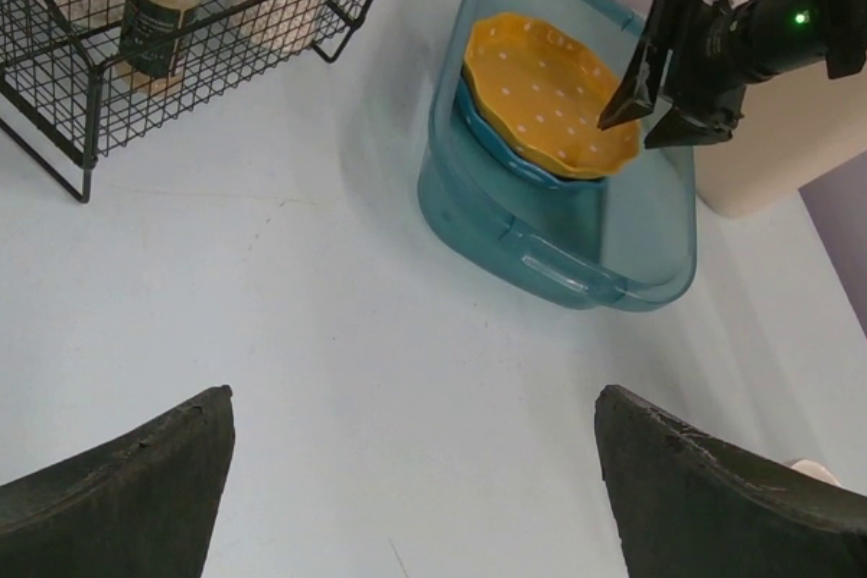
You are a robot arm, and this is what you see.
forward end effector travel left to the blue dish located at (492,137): 0.396 meters.
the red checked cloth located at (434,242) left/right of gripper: No red checked cloth in this image.
